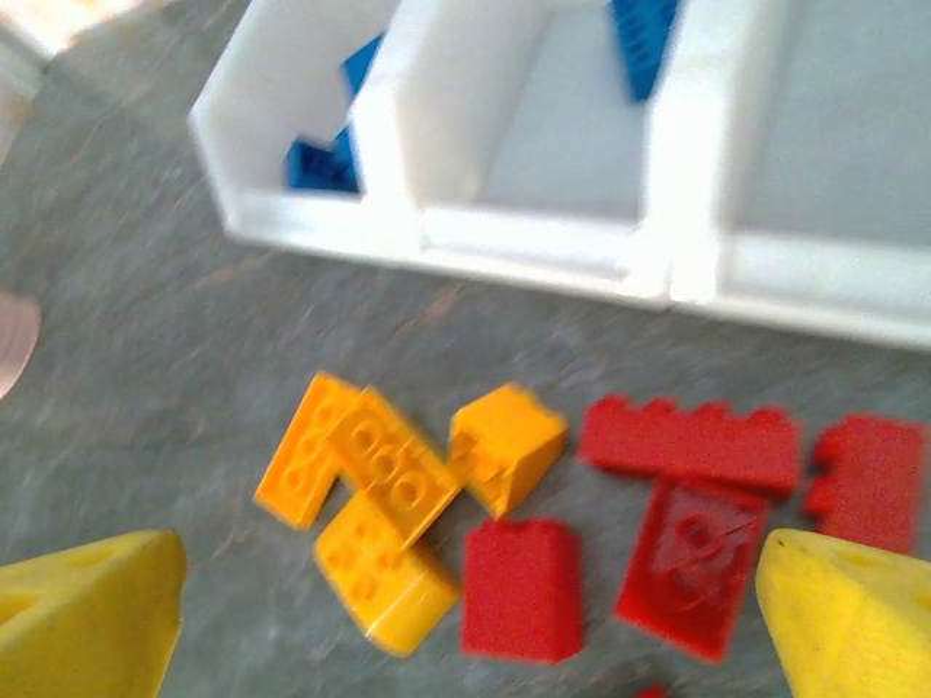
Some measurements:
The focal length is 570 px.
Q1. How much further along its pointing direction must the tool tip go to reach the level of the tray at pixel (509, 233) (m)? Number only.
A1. 0.144

